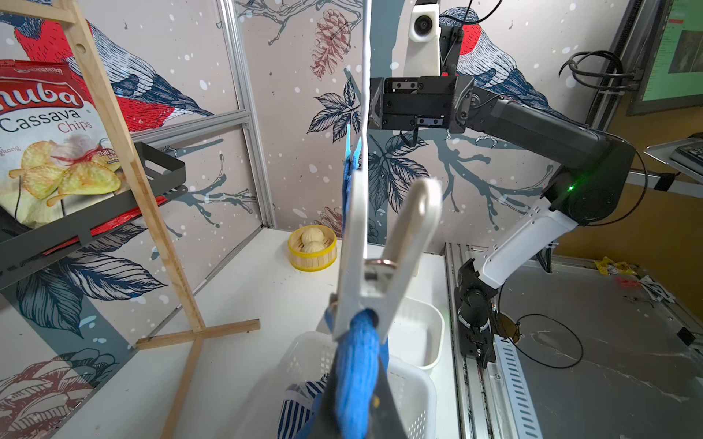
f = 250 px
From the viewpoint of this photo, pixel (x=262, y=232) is 39 in away.
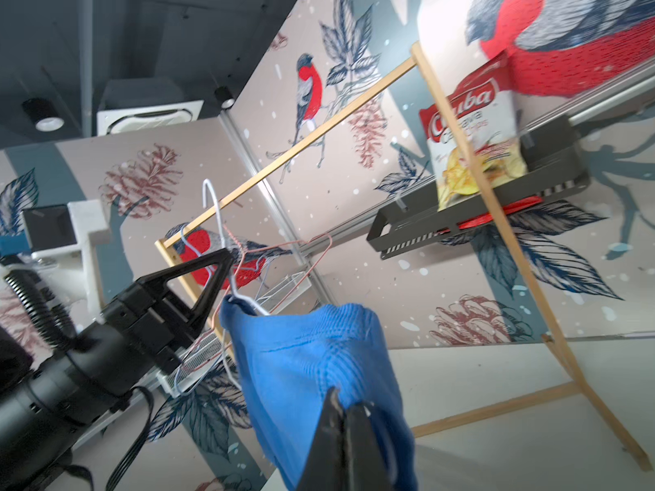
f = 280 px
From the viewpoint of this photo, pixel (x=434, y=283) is 31 in away.
